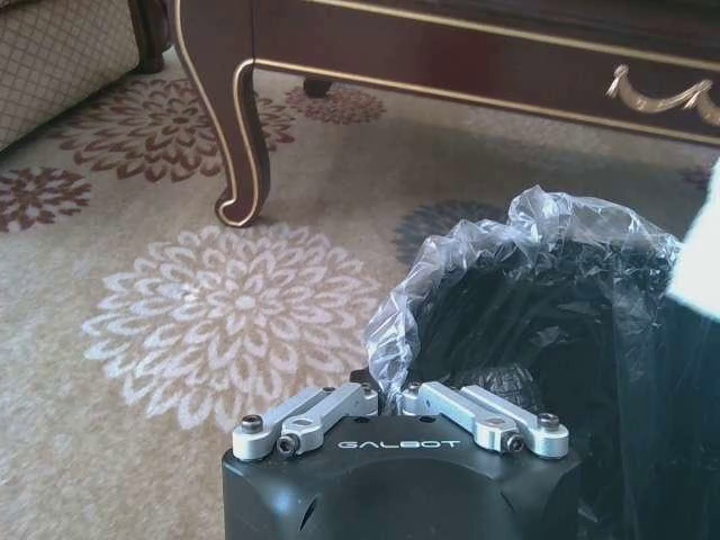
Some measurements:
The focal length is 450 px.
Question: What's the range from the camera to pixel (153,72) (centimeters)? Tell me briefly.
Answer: From where the picture was taken, pixel (153,72) is about 133.6 cm away.

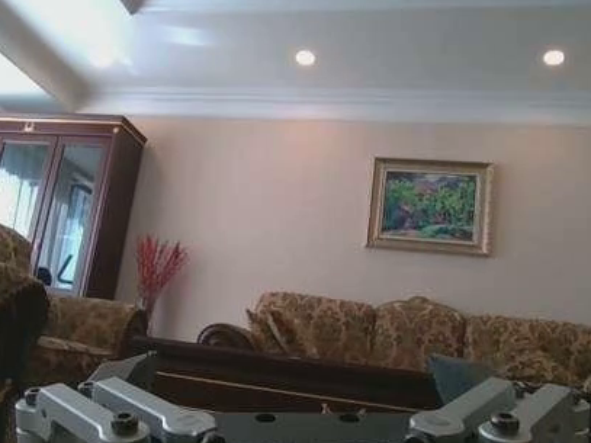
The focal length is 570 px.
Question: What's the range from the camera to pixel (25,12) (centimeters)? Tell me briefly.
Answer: From where the picture was taken, pixel (25,12) is about 369.3 cm away.

